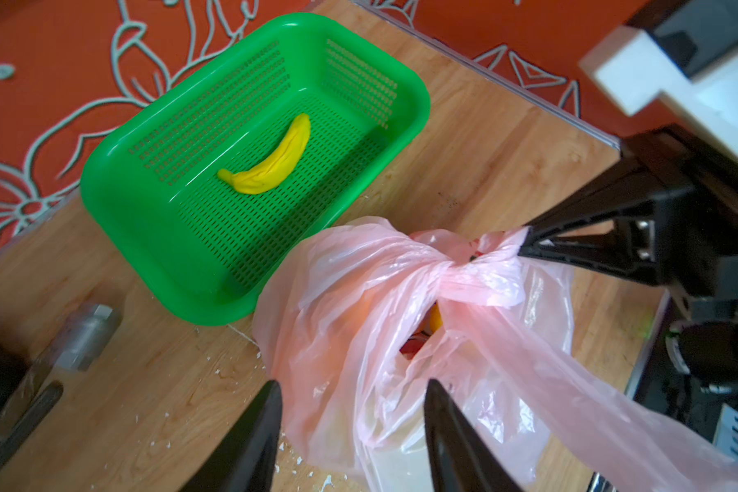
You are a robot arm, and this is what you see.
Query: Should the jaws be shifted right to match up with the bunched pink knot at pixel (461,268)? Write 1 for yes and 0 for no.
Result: 1
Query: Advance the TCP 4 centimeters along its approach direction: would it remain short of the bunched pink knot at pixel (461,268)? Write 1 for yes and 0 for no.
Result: 1
